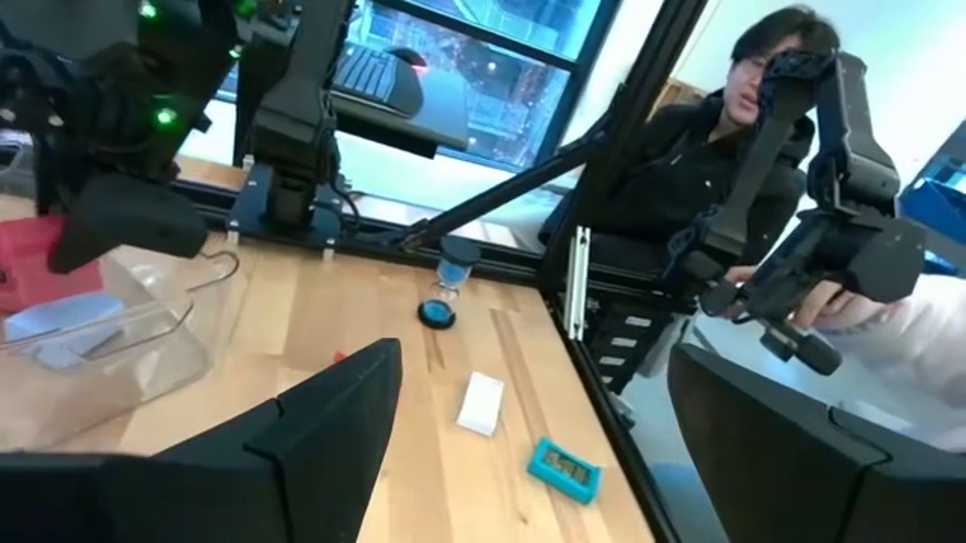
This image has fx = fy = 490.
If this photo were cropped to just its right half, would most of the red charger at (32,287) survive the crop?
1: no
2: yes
1
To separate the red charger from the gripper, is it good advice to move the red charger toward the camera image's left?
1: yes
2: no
1
